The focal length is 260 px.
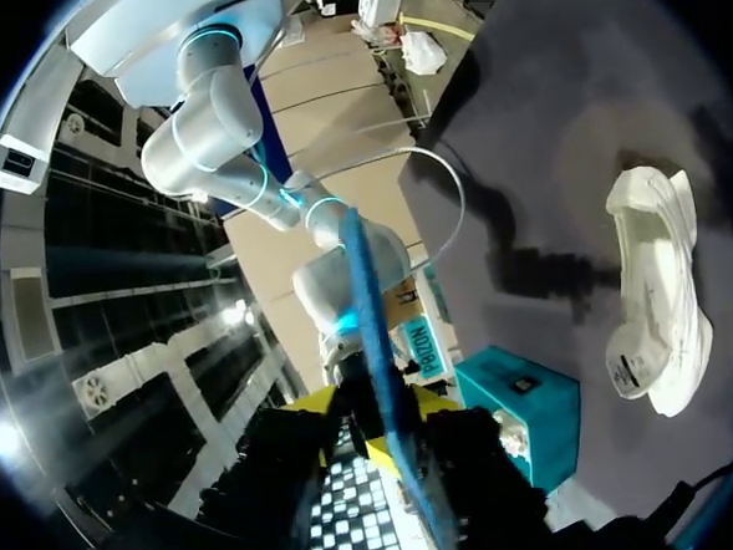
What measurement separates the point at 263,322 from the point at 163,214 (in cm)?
422.9

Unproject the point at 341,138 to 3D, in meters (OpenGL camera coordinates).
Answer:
(-0.227, 1.203, -2.098)

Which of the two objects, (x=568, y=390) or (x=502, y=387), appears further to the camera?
(x=502, y=387)

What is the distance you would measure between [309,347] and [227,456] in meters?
4.52

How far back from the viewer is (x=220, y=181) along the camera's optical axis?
0.39 m

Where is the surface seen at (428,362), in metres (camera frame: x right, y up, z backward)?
(0.400, -0.566, -1.602)

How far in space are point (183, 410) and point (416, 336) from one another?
5.04 meters

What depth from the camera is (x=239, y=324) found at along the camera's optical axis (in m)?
7.08

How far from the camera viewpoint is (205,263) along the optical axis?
244.77 inches

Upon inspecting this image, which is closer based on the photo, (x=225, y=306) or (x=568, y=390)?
(x=568, y=390)

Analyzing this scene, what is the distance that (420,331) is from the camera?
5.293 ft

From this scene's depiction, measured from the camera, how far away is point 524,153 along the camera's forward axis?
13.17 inches

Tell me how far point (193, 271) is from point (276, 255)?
528.4 centimetres

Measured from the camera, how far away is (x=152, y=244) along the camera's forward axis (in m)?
4.50

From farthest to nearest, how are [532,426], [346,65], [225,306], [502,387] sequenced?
1. [225,306]
2. [346,65]
3. [502,387]
4. [532,426]

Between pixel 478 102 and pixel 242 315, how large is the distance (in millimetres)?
7907

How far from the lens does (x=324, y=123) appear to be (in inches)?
81.31

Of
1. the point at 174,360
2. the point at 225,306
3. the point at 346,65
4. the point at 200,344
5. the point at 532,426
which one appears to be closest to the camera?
the point at 532,426

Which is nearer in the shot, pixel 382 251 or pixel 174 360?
pixel 382 251

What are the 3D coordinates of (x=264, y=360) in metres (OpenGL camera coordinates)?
(-3.101, -2.542, -7.241)

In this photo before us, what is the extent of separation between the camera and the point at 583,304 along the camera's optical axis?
0.31 m

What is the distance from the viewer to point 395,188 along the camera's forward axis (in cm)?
215.5

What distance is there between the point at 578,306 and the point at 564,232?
12.6 cm
